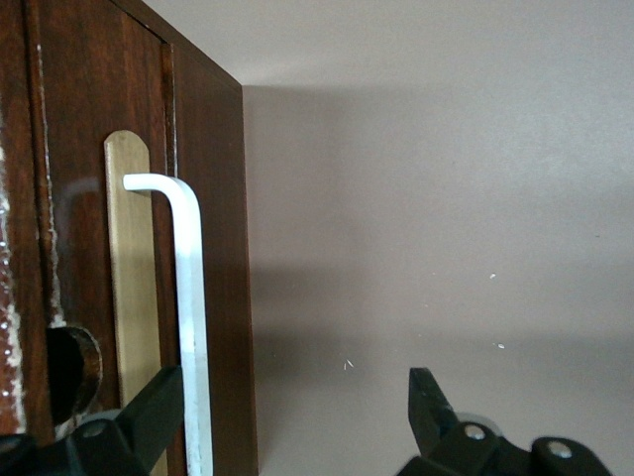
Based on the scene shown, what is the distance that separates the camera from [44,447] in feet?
0.343

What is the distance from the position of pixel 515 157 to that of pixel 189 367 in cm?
26.0

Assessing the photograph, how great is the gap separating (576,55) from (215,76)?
10.11 inches

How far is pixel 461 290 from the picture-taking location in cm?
29.6

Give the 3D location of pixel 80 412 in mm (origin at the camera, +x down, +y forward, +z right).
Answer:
(69, 155, -98)

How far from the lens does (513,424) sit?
0.966 ft

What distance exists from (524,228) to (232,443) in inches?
10.70

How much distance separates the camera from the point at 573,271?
0.279 metres

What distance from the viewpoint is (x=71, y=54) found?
15.3cm

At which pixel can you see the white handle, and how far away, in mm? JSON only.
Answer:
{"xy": [190, 317], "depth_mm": 177}

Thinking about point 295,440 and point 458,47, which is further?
point 295,440

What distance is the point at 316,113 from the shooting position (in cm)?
31.1

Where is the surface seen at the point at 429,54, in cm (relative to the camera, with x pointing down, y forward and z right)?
(-14.3, 29.0, 8.3)

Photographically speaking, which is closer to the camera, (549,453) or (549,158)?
(549,453)

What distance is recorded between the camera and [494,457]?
0.096 m

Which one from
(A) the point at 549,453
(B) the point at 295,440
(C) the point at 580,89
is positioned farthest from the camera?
(B) the point at 295,440

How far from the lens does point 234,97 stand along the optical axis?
1.004ft

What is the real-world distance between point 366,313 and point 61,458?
238 mm
